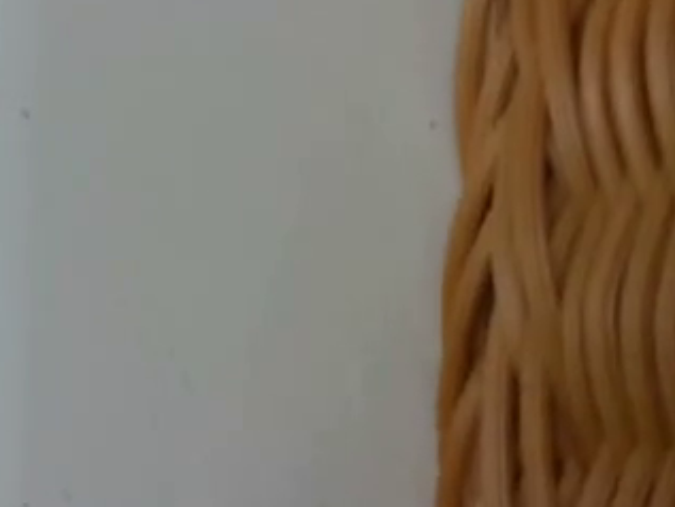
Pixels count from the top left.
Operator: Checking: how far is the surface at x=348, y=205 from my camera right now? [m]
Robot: ~0.127 m
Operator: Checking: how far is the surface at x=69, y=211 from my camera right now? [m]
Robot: ~0.114 m
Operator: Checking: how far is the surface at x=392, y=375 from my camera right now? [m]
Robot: ~0.127 m
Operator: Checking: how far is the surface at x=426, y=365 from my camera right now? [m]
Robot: ~0.129 m
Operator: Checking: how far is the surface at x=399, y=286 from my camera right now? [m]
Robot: ~0.129 m
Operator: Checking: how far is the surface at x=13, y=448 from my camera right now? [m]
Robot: ~0.110 m
